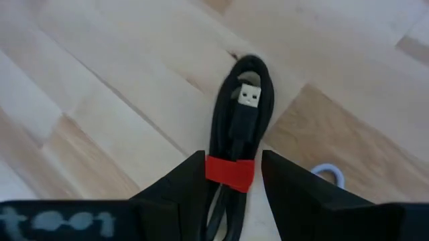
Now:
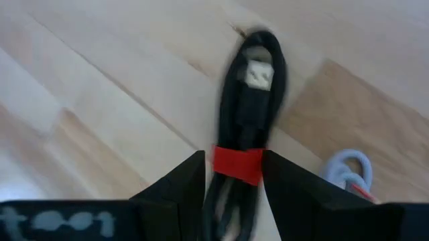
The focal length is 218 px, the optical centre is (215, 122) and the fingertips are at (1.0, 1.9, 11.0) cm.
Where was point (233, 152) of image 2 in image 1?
[224, 161]
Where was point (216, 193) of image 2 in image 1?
[208, 200]
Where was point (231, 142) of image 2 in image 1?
[222, 153]
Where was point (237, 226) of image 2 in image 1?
[224, 230]
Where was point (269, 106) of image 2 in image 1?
[257, 122]
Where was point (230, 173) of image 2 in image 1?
[221, 181]
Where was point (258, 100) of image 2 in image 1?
[248, 117]
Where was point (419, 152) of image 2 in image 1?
[382, 168]
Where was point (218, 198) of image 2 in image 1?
[210, 204]
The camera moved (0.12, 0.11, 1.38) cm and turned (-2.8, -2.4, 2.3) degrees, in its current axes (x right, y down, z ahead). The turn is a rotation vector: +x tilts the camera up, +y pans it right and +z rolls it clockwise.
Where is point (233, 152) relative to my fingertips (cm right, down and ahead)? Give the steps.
Same point in image 1: (224, 161)
Lens distortion: small
With the camera's turn undone = (224, 161) rotated by (2.8, 2.4, -2.3) degrees = (234, 150)
Disparity in y = 150 - 152 = -2 px, too small to triangulate
Depth by eye ≈ 11.0 cm
Right of the camera = (x - centre x) × depth / focal length = (233 - 215) × 11.0 / 218 = 0.9 cm
Down from the camera = (y - centre y) × depth / focal length = (152 - 122) × 11.0 / 218 = 1.5 cm
Offset = (right, down, depth) - fingertips = (0.9, 1.5, 11.0) - (1.0, 1.9, 11.0) = (-0.1, -0.4, 0.0) cm
If I closed now, would that point be between the fingertips? yes
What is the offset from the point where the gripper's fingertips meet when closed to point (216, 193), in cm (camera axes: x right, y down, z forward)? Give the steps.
Same point in image 1: (208, 200)
Lens distortion: small
With the camera's turn undone = (208, 200) rotated by (2.8, 2.4, -2.3) degrees = (220, 188)
Disparity in y = 188 - 193 = -5 px, too small to triangulate
Depth by eye ≈ 11.9 cm
Right of the camera = (x - centre x) × depth / focal length = (216 - 215) × 11.9 / 218 = 0.1 cm
Down from the camera = (y - centre y) × depth / focal length = (193 - 122) × 11.9 / 218 = 3.9 cm
Offset = (right, down, depth) - fingertips = (0.1, 3.9, 11.9) - (1.0, 1.9, 11.0) = (-0.9, 2.0, 0.9) cm
If I closed now, would that point be between the fingertips? no
